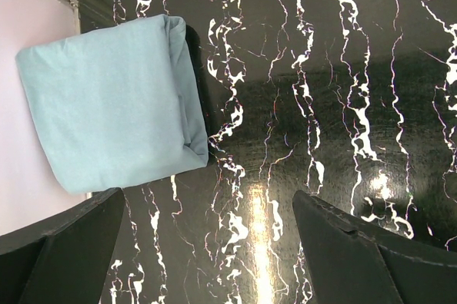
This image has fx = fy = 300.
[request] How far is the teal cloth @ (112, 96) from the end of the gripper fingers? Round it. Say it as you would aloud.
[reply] Twenty-eight centimetres
